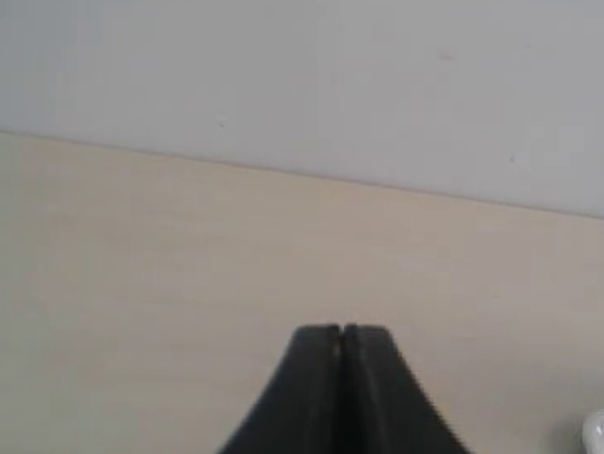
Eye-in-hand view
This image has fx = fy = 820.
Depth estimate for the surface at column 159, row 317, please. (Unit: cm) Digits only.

50.1

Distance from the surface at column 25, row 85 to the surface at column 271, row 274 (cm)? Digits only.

27.5

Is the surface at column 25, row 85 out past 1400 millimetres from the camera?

nope

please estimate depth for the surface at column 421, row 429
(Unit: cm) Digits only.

8.9

